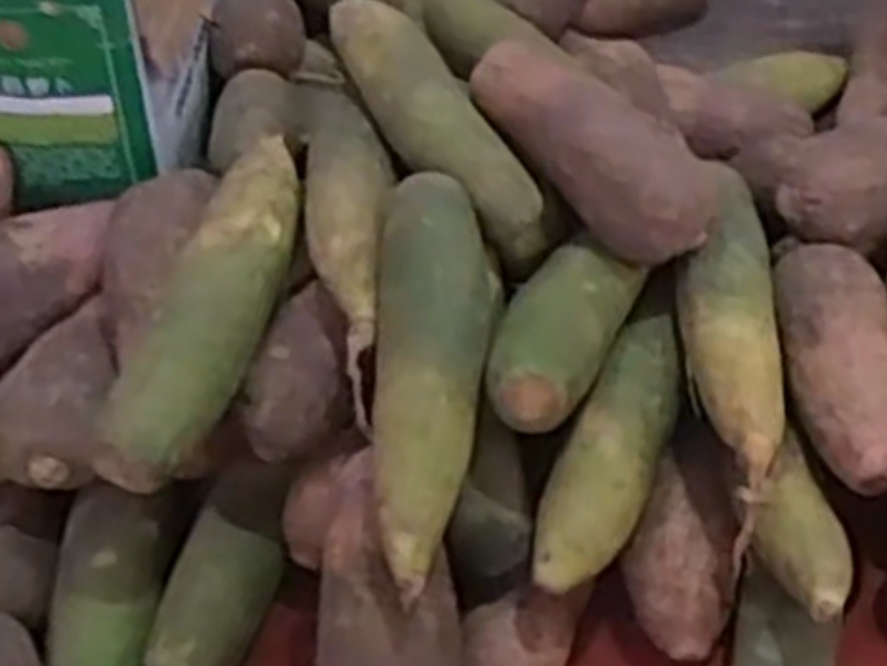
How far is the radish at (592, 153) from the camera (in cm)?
73.7
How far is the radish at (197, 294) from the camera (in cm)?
69.1
